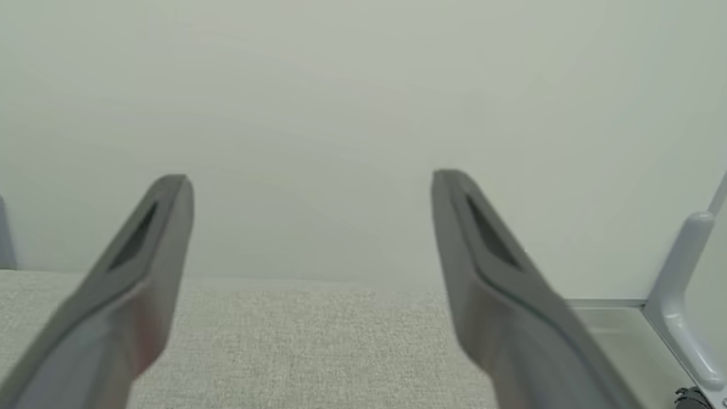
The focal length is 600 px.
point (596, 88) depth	74.4cm.
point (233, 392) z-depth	35.8cm.
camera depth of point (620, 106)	76.4cm.
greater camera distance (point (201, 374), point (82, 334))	Point (201, 374).
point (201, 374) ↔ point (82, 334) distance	30.9cm.
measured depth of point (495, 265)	8.8cm.
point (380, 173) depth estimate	76.1cm.
